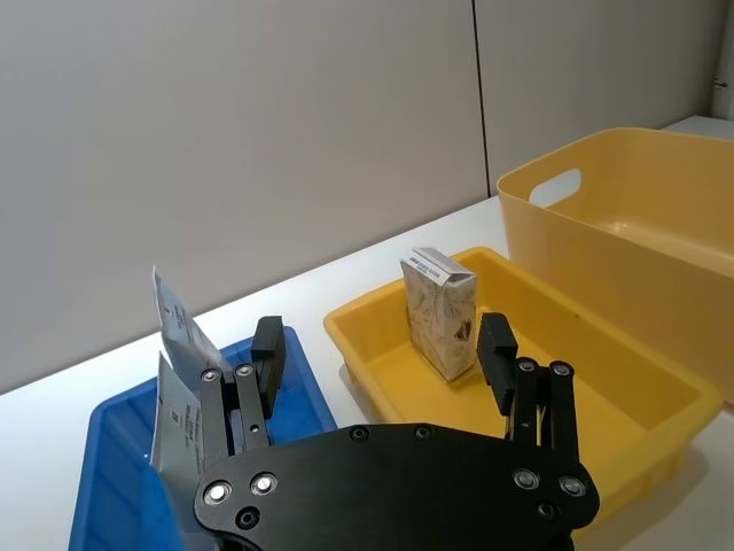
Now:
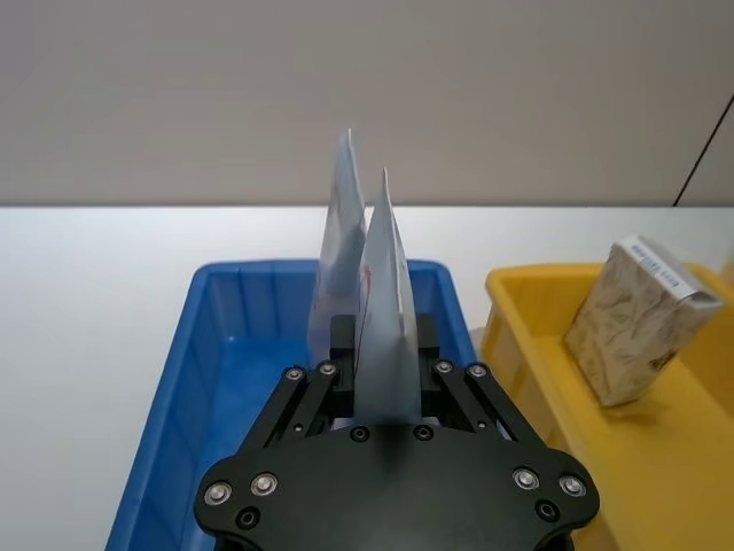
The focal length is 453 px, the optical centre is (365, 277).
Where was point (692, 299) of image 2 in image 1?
[450, 281]
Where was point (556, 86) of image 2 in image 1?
[342, 151]
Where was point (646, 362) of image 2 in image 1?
[452, 336]
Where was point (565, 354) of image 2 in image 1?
[416, 352]
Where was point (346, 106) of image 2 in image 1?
[181, 228]
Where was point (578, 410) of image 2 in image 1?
[431, 392]
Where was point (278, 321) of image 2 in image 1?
hidden
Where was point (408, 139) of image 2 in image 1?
[245, 233]
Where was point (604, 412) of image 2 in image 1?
[450, 385]
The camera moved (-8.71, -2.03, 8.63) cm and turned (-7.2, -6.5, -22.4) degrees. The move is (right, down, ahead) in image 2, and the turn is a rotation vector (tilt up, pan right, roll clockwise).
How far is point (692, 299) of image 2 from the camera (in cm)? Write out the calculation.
Match in image 1: (450, 281)
Lens distortion: small
With the camera's turn undone = (450, 281) rotated by (7.2, 6.5, 22.4) degrees = (506, 268)
Parallax in x = 506 - 692 = -186 px
Pixels from centre = 506 - 365 = 141 px
Depth = (focal length × move right - pixels from centre × move ahead) / parallax = (453 × (-8.71) - 141 × 8.63) / (-186) = (-3945.63 - 1216.83) / (-186) = -5162.46 / (-186) = 27.8 cm
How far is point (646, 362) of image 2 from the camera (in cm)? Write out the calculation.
Match in image 1: (452, 336)
Lens distortion: small
With the camera's turn undone = (452, 336) rotated by (7.2, 6.5, 22.4) degrees = (485, 320)
Parallax in x = 485 - 646 = -161 px
Pixels from centre = 485 - 365 = 120 px
Depth = (focal length × move right - pixels from centre × move ahead) / parallax = (453 × (-8.71) - 120 × 8.63) / (-161) = (-3945.63 - 1035.6) / (-161) = -4981.23 / (-161) = 30.9 cm
